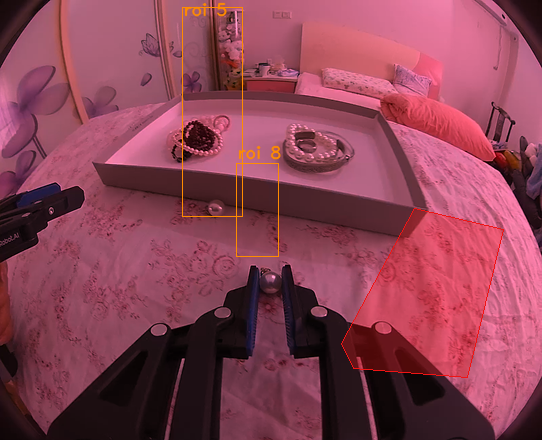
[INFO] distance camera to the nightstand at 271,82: 1.54 m.
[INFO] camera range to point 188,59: 1.27 m.
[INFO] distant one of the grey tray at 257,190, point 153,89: Point 153,89.
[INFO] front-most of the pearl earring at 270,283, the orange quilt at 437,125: The pearl earring.
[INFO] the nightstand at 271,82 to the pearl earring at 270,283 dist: 1.89 m.
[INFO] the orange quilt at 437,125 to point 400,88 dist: 1.01 m.
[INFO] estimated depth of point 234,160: 0.21 m.
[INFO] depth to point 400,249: 0.14 m.
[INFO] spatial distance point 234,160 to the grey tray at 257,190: 0.08 m.
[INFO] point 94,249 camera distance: 0.14 m.
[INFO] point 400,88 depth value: 1.34 m.
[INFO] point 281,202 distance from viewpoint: 0.15 m.
